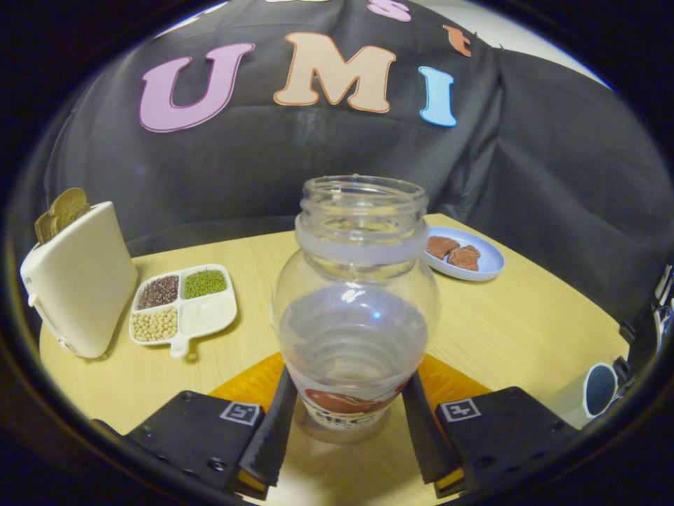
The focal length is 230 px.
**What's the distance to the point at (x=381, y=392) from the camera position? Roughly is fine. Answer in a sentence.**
From the viewpoint of this photo, the point at (x=381, y=392) is 79 mm away.

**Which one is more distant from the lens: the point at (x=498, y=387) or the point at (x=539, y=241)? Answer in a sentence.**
Comparing the point at (x=498, y=387) with the point at (x=539, y=241), the object at greater depth is the point at (x=539, y=241).

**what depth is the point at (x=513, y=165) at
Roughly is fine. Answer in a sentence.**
Seen from the camera, the point at (x=513, y=165) lies at a depth of 706 mm.

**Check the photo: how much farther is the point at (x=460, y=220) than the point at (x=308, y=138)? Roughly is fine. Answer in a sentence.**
From the camera, the point at (x=460, y=220) is more distant than the point at (x=308, y=138) by 348 mm.

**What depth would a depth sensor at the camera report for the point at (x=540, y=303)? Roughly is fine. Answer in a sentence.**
By my estimate, the point at (x=540, y=303) is 273 mm from the camera.

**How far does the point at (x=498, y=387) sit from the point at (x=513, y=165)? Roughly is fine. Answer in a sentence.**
A straight line from the point at (x=513, y=165) to the point at (x=498, y=387) would be 1011 mm long.

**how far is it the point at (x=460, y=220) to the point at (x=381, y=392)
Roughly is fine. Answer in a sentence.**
The real-world distance between the point at (x=460, y=220) and the point at (x=381, y=392) is approximately 945 mm.

